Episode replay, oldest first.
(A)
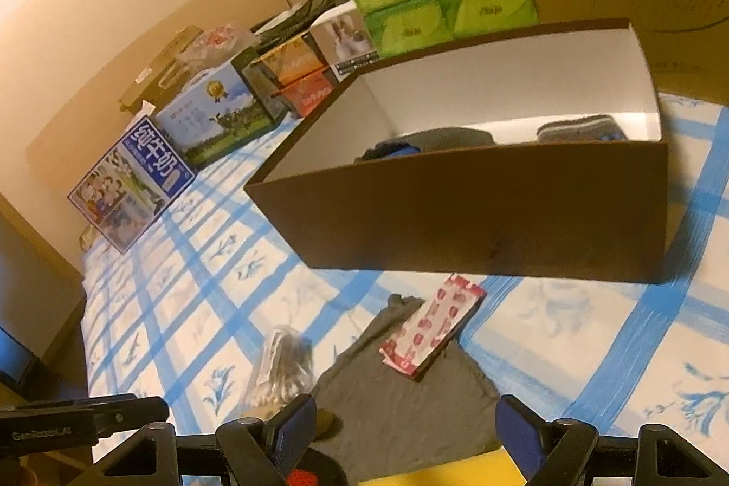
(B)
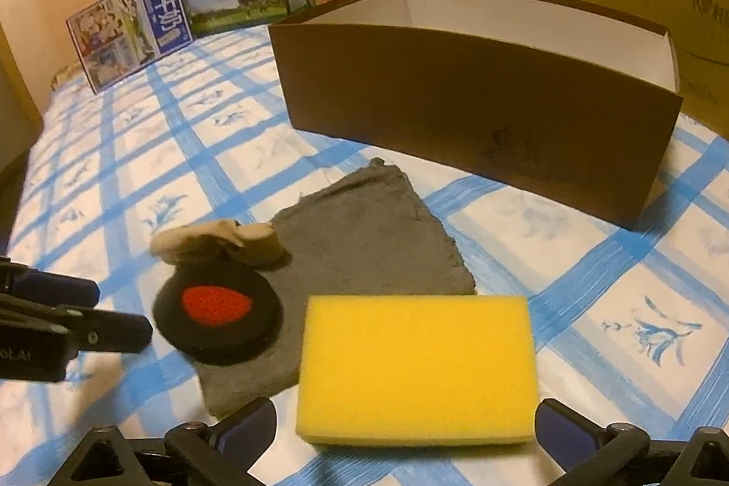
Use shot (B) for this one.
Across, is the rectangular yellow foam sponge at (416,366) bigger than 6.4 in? No
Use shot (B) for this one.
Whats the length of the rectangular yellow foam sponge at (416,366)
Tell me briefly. Around 4.3 in, longest side.
